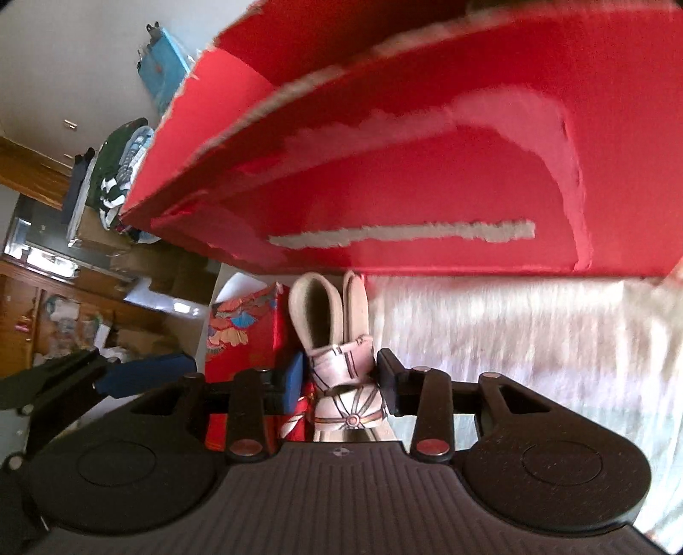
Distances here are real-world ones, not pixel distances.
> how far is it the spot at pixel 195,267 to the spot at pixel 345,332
The distance is about 120.0 cm.
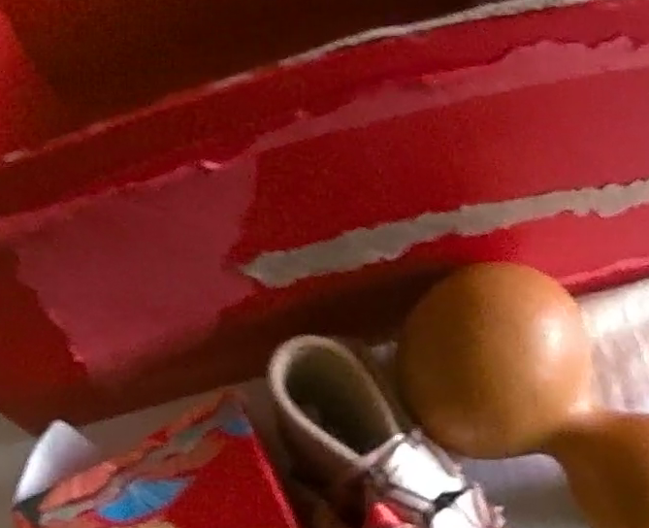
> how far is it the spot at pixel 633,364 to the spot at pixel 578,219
The distance is about 5.7 cm.
